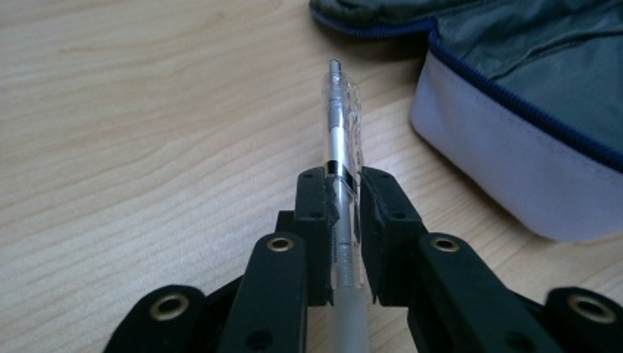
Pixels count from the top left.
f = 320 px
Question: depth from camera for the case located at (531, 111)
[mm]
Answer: 110 mm

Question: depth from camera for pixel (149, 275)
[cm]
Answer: 11.9 cm

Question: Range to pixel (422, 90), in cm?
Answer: 15.8 cm

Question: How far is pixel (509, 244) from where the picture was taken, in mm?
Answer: 133 mm

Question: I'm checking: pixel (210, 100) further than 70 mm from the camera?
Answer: yes

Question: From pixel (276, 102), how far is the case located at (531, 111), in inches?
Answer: 4.5 in

